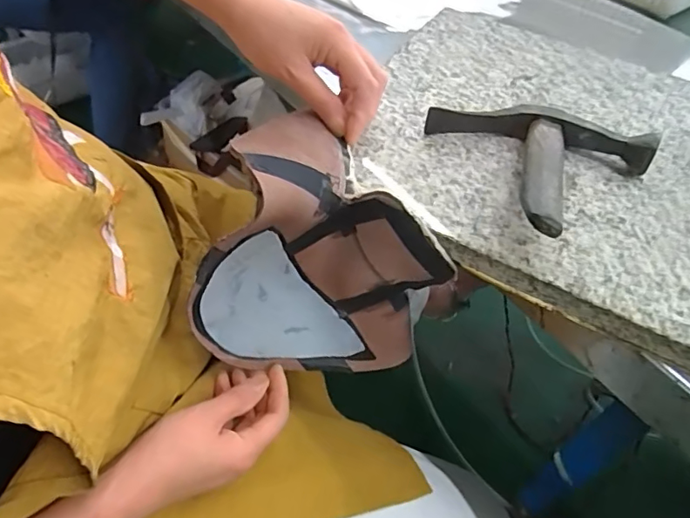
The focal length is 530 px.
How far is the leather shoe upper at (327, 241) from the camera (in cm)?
37.8
